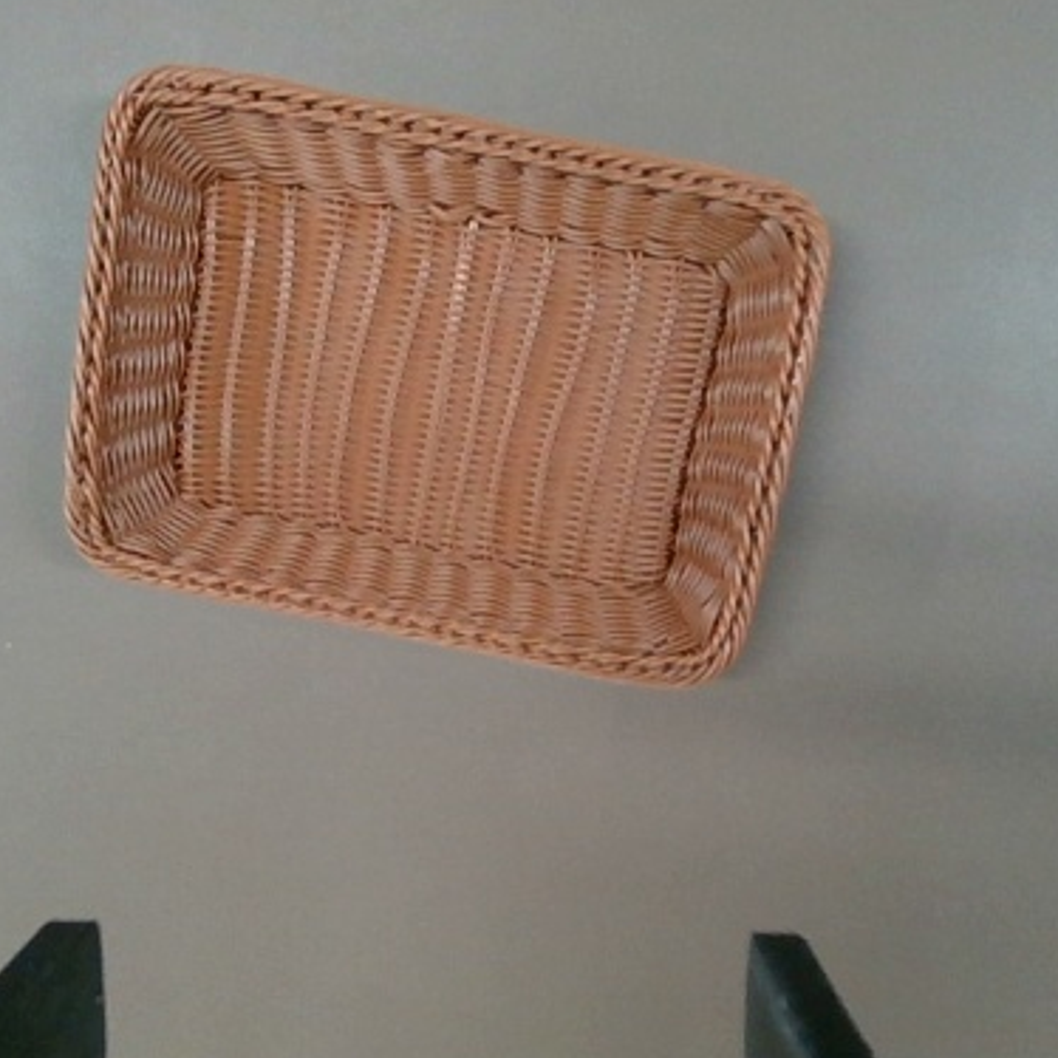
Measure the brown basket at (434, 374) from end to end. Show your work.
Real size ≈ 34.2 cm
Edges: (84, 307), (789, 448)
Size in pixels = √((789 − 84)² + (448 − 307)²) = 719 px
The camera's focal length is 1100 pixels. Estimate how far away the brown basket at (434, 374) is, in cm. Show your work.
Distance = focal length × real size ÷ size in pixels = 1100 × 34.2 ÷ 719 = 52.3 cm
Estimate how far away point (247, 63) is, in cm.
55.5
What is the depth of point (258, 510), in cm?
59.7
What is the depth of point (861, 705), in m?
0.609
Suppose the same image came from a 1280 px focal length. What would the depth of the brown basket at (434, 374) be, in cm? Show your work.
Distance = focal length × real size ÷ size in pixels = 1280 × 34.2 ÷ 719 = 60.9 cm
